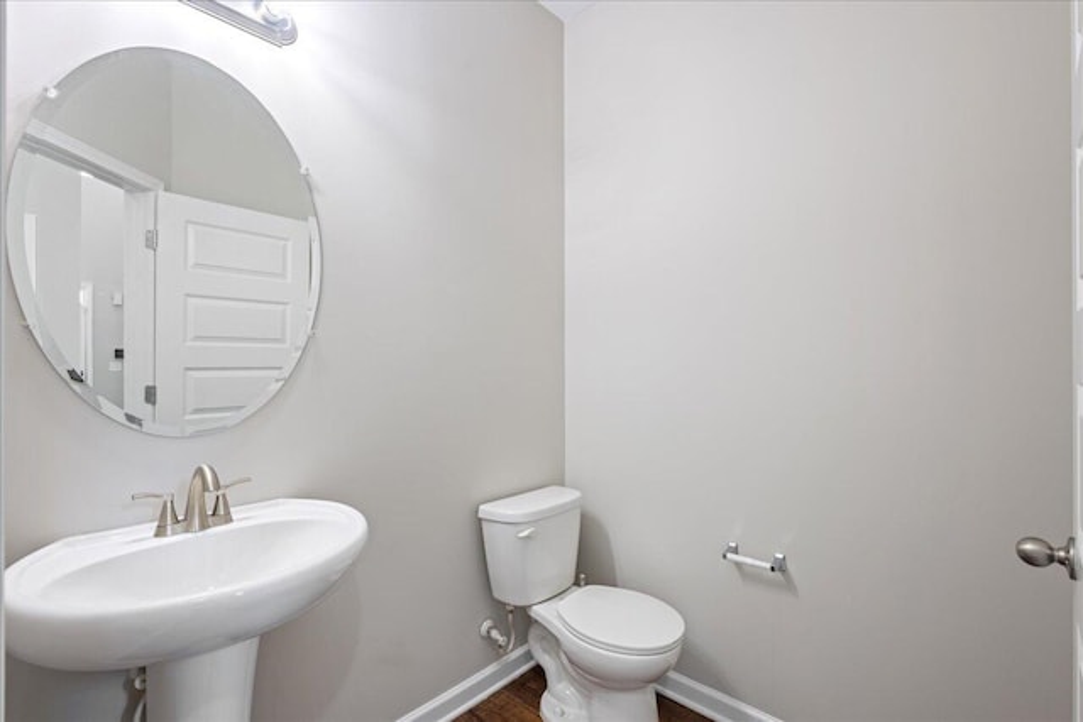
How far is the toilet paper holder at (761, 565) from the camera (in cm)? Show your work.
Opposite edges: (722, 551), (787, 567)
Actual span ≈ 20.6 cm
Apparent span = √((787 - 722)² + (567 - 551)²) = 67 px
Focal length ≈ 520 px
Depth = focal length · actual span / apparent span = 520 · 20.6 / 67 = 159.9 cm
